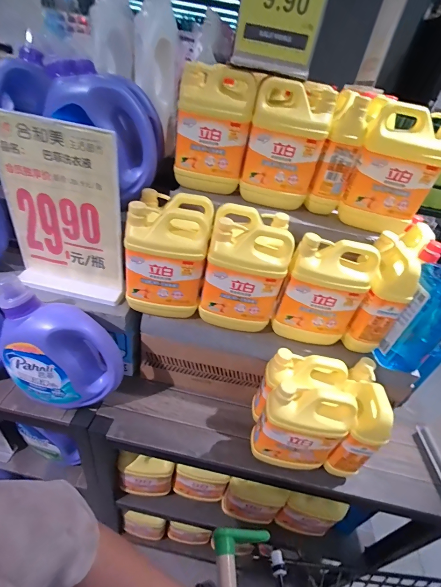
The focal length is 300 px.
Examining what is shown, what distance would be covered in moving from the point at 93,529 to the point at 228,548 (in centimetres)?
21.9

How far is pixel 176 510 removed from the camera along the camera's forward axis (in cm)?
89.0

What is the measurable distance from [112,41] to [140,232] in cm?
58.0

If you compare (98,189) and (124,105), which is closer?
(98,189)

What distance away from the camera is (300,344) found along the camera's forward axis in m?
0.65

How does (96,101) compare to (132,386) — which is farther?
(132,386)

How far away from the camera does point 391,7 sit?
0.64m

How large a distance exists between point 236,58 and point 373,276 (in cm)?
48.5

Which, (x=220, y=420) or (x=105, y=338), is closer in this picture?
(x=105, y=338)

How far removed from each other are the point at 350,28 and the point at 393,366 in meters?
1.04

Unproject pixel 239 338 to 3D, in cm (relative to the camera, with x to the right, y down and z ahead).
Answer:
(4.1, 9.8, 65.4)

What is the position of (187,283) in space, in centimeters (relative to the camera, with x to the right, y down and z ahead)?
(-6.4, -1.9, 57.8)

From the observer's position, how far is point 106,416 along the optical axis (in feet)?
2.15

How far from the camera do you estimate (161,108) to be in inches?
29.65

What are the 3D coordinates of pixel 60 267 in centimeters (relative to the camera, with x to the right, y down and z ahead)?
(-34.0, -5.5, 63.6)

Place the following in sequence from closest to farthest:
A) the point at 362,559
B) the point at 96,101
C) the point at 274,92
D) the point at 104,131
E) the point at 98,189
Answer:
the point at 104,131, the point at 98,189, the point at 96,101, the point at 274,92, the point at 362,559

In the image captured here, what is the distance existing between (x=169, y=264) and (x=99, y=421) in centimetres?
38.2

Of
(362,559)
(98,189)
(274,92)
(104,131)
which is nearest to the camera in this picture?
(104,131)

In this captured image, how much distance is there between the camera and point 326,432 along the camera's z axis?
531 mm

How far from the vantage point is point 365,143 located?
0.59 meters

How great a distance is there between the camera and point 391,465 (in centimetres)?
68.7

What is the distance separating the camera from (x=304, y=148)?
1.938ft

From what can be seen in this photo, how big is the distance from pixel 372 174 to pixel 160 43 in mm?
531
